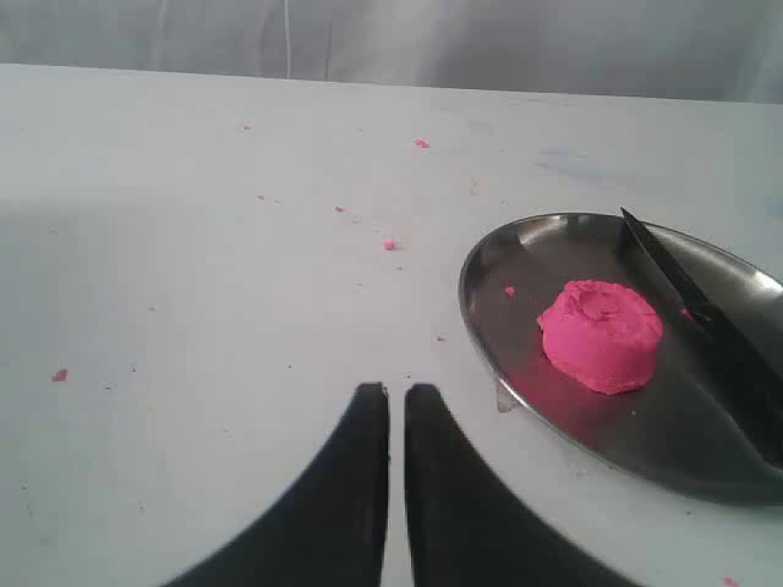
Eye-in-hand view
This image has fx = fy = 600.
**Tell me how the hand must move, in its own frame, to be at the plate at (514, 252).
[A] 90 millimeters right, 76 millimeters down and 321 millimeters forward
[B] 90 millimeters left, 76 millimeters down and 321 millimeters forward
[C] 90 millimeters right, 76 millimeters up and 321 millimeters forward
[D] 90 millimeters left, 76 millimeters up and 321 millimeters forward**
A

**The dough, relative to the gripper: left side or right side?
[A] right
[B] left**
A

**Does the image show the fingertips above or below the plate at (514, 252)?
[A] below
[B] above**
A

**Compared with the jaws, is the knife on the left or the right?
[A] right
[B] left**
A

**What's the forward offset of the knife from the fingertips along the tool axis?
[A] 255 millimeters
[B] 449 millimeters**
A

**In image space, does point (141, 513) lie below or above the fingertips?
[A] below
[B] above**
A

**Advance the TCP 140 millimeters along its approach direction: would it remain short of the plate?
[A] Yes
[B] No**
A

